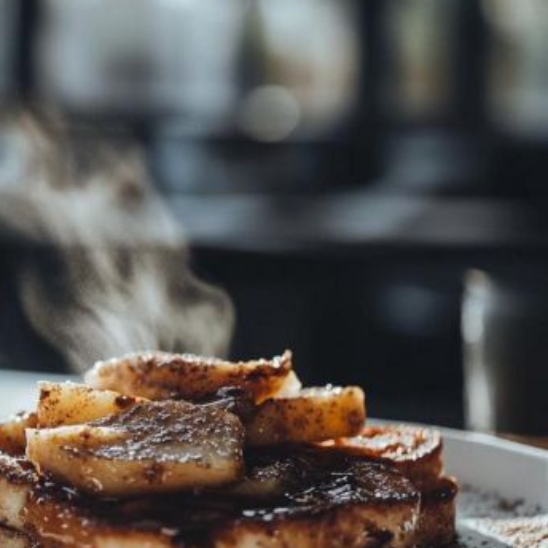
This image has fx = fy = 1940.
* **the caramelized apple slice near (x=144, y=450) range from camera:** 19 in.
* **distance from camera to the stacked french toast near (x=183, y=489):** 19 in.
* **distance from camera to the french toast slice near (x=190, y=526):** 18 in.
* **lens-to-point (x=171, y=481) distance:** 18 in.
* **estimated depth of point (x=140, y=486):** 18 in.
* **point (x=50, y=529) distance to camera:** 19 in.
